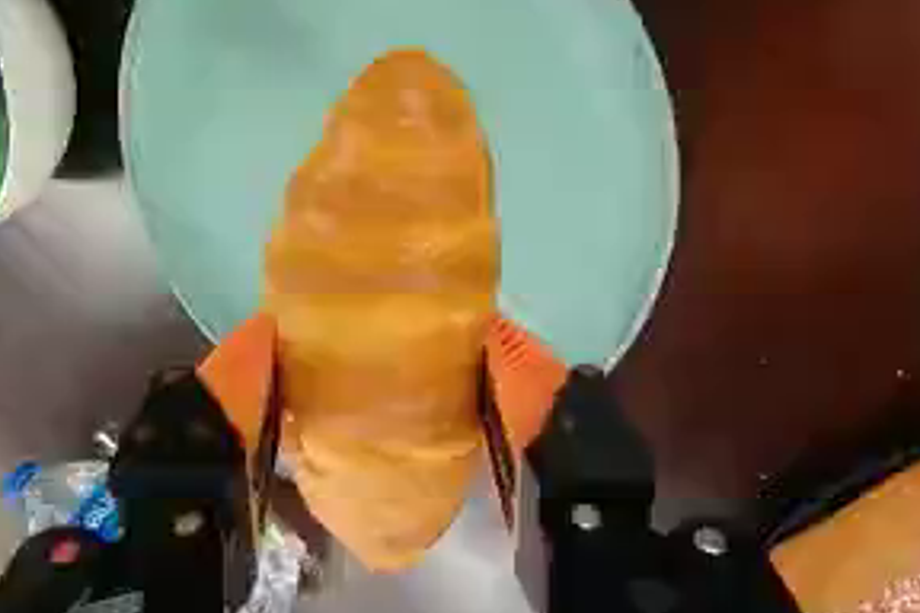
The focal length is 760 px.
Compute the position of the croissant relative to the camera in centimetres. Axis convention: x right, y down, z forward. 0.1, 1.0, 16.3
